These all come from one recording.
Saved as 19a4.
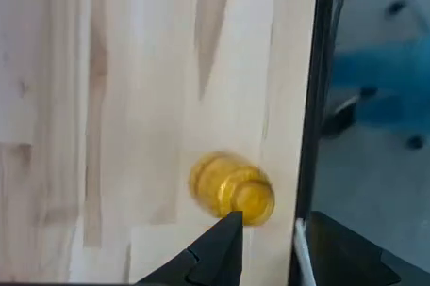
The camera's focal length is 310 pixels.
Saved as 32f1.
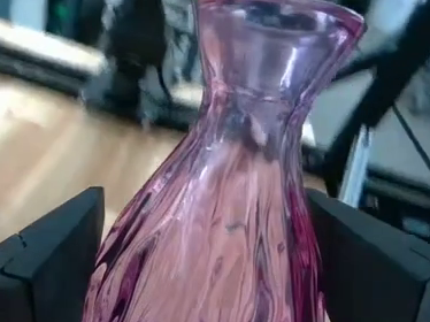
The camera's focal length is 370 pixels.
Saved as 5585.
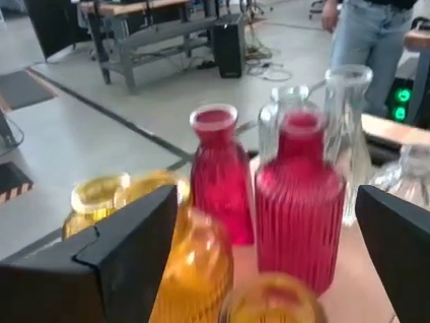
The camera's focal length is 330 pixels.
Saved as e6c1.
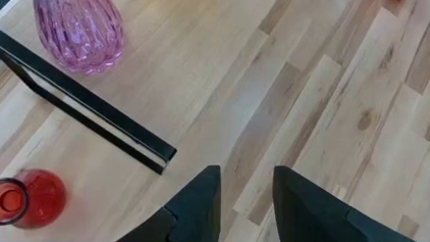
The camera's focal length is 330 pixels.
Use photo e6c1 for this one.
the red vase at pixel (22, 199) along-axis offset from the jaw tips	6.8in.
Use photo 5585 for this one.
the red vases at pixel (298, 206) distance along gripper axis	2.7in.
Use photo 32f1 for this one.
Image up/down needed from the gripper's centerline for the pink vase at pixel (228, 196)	Up.
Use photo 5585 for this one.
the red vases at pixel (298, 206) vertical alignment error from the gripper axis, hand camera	Down by 1.7in.
